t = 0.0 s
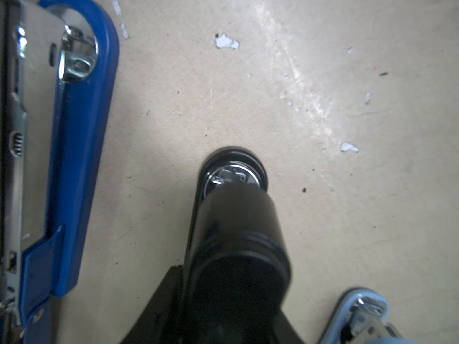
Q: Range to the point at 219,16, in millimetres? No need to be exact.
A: 86 mm
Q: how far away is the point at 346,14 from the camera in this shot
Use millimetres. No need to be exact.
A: 91 mm
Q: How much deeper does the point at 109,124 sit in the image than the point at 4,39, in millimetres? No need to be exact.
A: 36 mm
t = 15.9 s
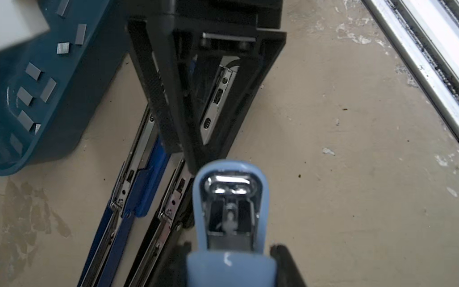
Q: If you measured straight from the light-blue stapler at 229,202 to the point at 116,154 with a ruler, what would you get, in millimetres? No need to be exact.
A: 253 mm
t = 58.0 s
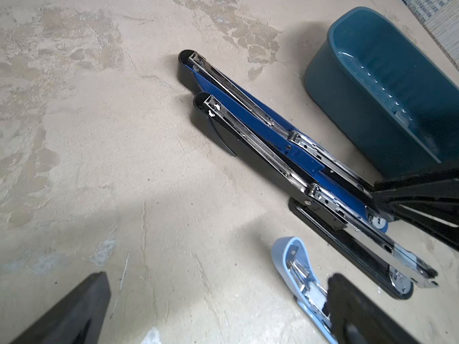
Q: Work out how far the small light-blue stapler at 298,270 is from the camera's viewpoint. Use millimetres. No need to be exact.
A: 200 mm
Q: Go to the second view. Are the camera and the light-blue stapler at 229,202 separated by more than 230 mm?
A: No
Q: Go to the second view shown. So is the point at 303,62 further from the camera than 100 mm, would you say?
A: Yes
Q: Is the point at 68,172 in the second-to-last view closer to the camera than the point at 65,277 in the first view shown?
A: No
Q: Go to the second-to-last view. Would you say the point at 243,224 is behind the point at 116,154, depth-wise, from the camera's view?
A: No
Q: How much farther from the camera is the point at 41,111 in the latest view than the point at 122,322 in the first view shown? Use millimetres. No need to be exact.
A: 56 mm
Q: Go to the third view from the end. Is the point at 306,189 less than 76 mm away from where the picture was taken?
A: No
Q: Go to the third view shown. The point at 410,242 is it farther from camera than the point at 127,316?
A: Yes
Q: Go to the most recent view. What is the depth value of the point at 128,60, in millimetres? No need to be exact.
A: 232 mm
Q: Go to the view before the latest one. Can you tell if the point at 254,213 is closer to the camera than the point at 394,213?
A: Yes
